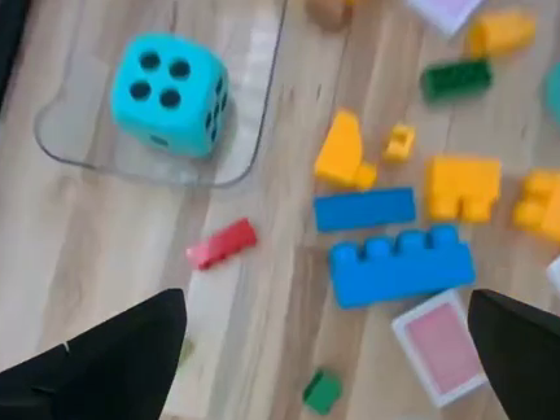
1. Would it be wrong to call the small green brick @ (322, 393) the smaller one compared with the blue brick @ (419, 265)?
no
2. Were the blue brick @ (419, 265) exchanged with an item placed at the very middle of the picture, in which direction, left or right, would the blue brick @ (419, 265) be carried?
left
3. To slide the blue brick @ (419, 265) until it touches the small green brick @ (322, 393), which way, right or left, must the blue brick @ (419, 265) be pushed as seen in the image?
left
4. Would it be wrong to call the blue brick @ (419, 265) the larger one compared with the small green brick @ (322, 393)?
no
